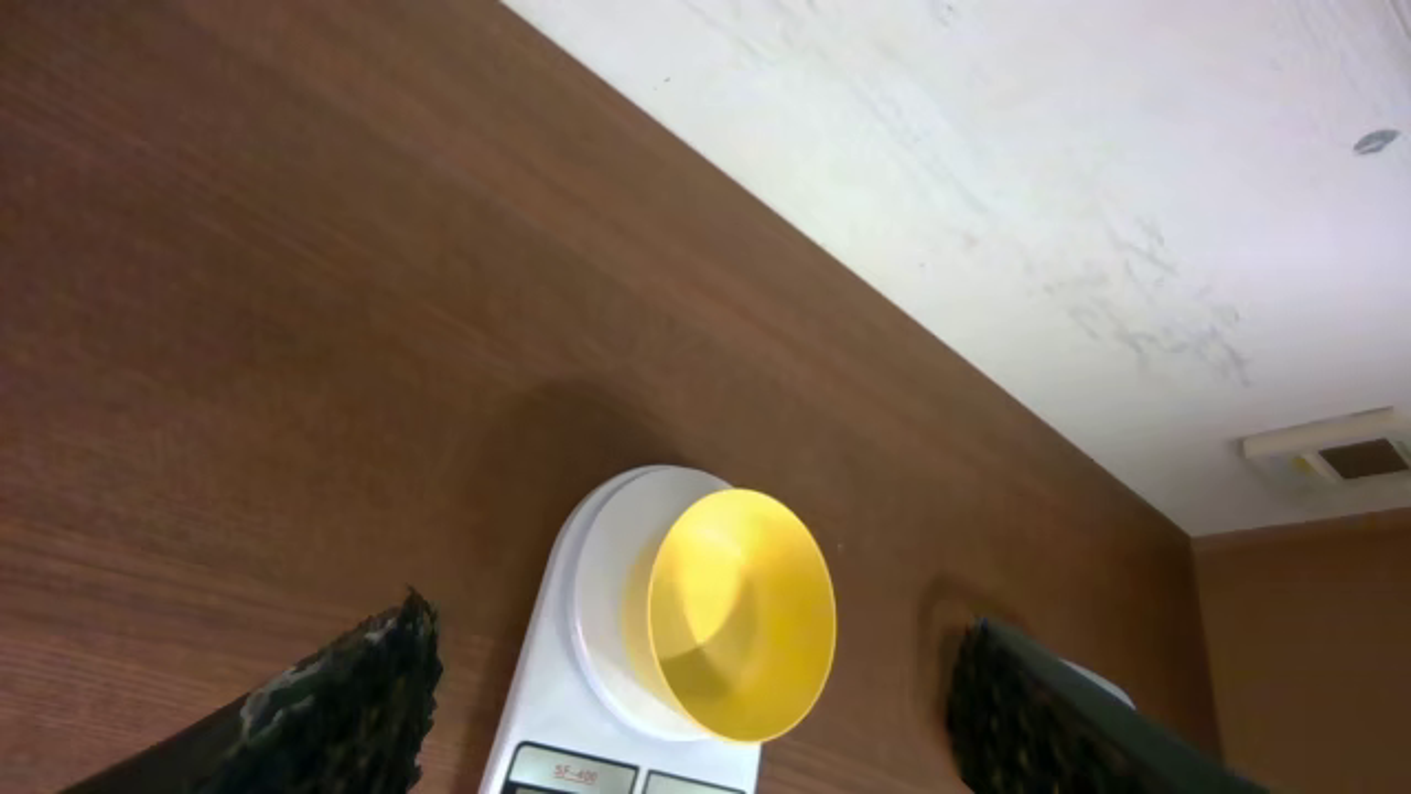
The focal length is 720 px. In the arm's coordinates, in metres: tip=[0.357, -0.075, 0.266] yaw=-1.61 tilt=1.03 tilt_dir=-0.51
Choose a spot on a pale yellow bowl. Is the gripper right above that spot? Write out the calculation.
Pale yellow bowl: pixel (728, 605)
Where the gripper would land: (303, 688)
Error right in the image ≈ 0.195 m
Error up in the image ≈ 0.048 m
Image right, in the arm's axes = (cos(yaw), sin(yaw)) = (cos(-1.61), sin(-1.61)) = (-0.039, -0.999)
Image up, in the arm's axes = (-sin(yaw), cos(yaw)) = (0.999, -0.039)
Move = error right × image right + error up × image up = 0.195 × (-0.039, -0.999) + 0.048 × (0.999, -0.039) = (0.040, -0.197) m
New position = tip + move = (0.357, -0.075) + (0.040, -0.197) = (0.397, -0.272) m
Length of the move = √(0.040² + (-0.197)²) = 0.201 m
Lined up (within 0.02 m)? 0.201 ≥ 0.02, so no
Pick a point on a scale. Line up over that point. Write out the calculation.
Scale: pixel (589, 737)
Where the gripper would land: (303, 688)
Error right in the image ≈ 0.125 m
Error up in the image ≈ -0.019 m
Image right, in the arm's axes = (cos(yaw), sin(yaw)) = (cos(-1.61), sin(-1.61)) = (-0.039, -0.999)
Image up, in the arm's axes = (-sin(yaw), cos(yaw)) = (0.999, -0.039)
Move = error right × image right + error up × image up = 0.125 × (-0.039, -0.999) + (-0.019) × (0.999, -0.039) = (-0.024, -0.124) m
New position = tip + move = (0.357, -0.075) + (-0.024, -0.124) = (0.333, -0.199) m
Length of the move = √((-0.024)² + (-0.124)²) = 0.126 m
Lined up already (within 0.02 m)? 0.126 ≥ 0.02, so no
